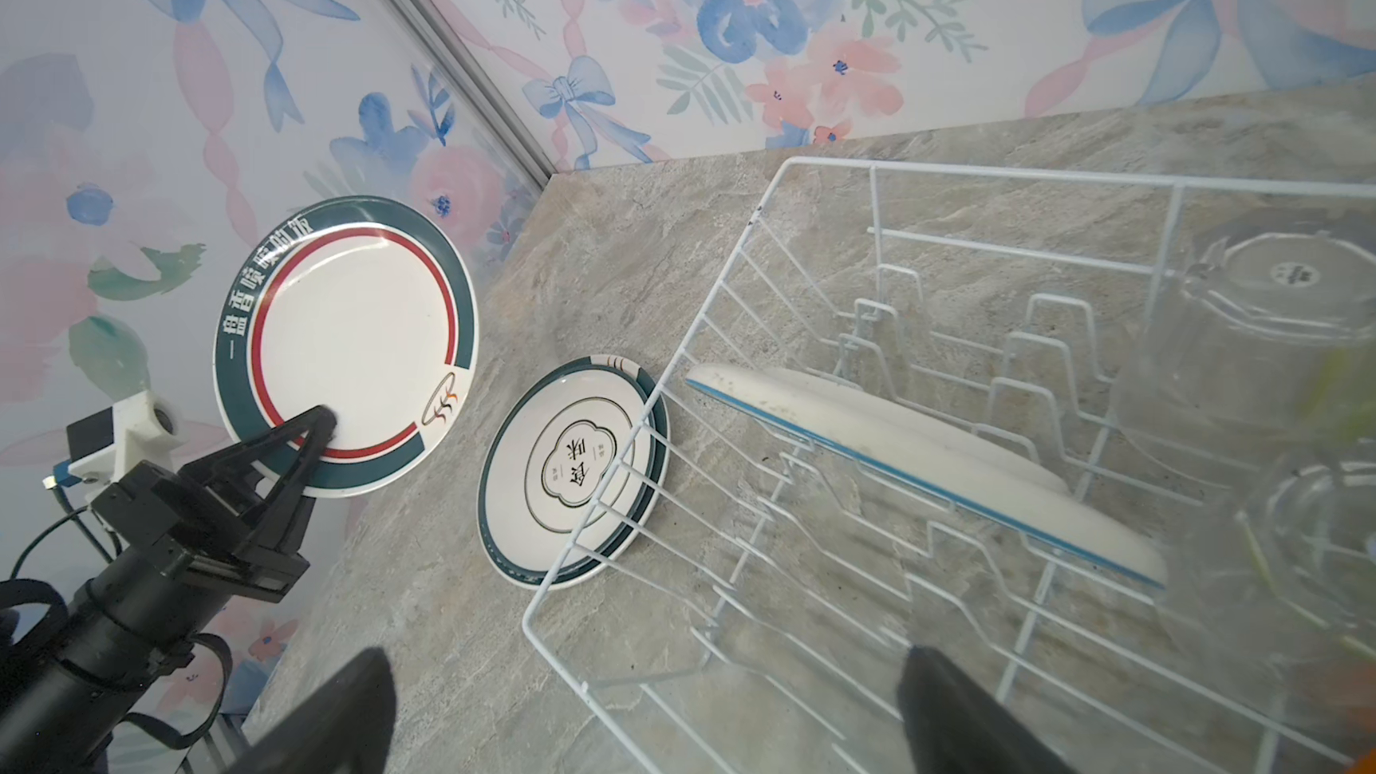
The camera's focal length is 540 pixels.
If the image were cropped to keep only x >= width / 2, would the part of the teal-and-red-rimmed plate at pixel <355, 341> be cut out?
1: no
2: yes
2: yes
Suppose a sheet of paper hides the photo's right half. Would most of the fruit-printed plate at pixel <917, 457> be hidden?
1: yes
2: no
1: yes
